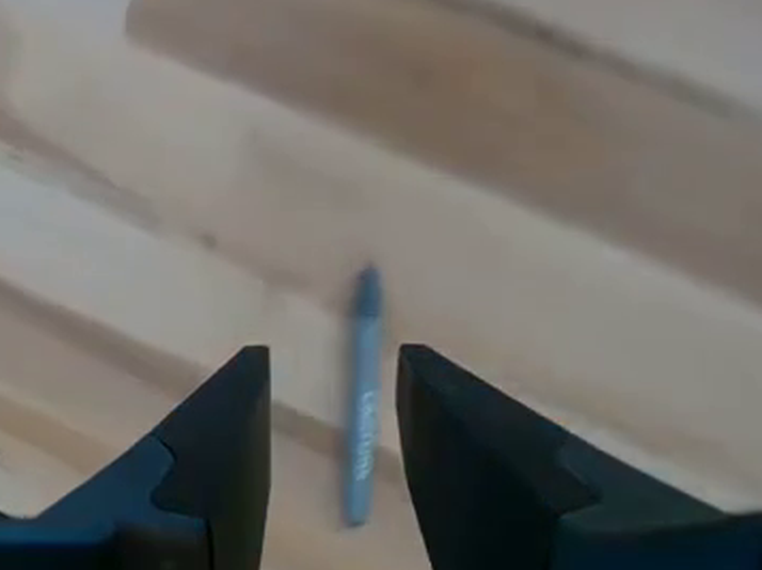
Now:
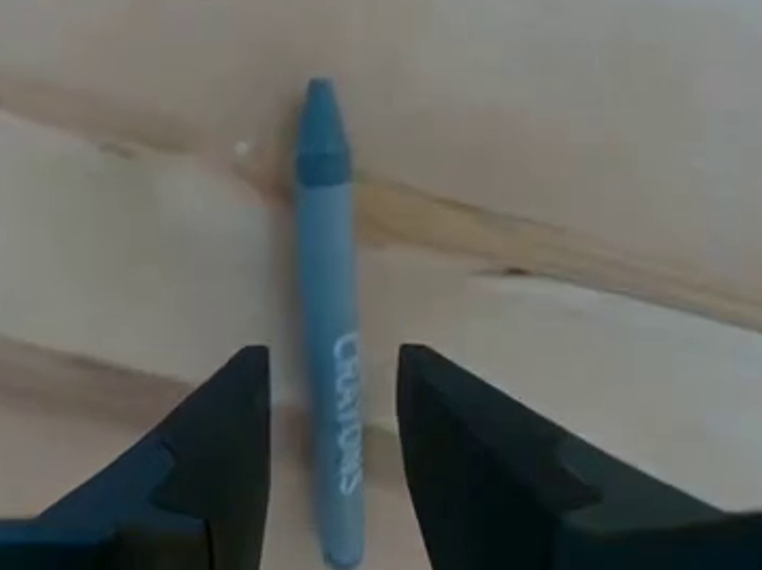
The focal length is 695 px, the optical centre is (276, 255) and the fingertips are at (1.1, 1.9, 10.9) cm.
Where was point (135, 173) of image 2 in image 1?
[272, 294]
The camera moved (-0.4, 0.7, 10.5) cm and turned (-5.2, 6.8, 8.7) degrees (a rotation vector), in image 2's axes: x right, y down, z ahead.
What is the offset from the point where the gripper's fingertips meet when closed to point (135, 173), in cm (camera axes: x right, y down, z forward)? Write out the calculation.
Same point in image 1: (272, 294)
Lens distortion: small
Without the rotation = (272, 294) rotated by (5.2, -6.8, -8.7) degrees = (191, 238)
Disparity in y = 238 - 173 = 65 px
Pixels from centre = 238 - 255 = -17 px
Depth = (focal length · move down - pixels from centre · move ahead) / disparity = (695 · 0.7 - (-17) · 10.5) / 65 = (486.5 - (-178.5)) / 65 = 665 / 65 = 10.2 cm
Right of the camera = (x - centre x) · depth / focal length = (135 - 276) · 10.2 / 695 = -2.1 cm
Down from the camera = (y - centre y) · depth / focal length = (173 - 255) · 10.2 / 695 = -1.2 cm
From the fingertips = (right, down, depth) - fingertips = (-2.1, -1.2, 10.2) - (1.1, 1.9, 10.9) = (-3.2, -3.1, -0.7) cm
Between the fingers? no
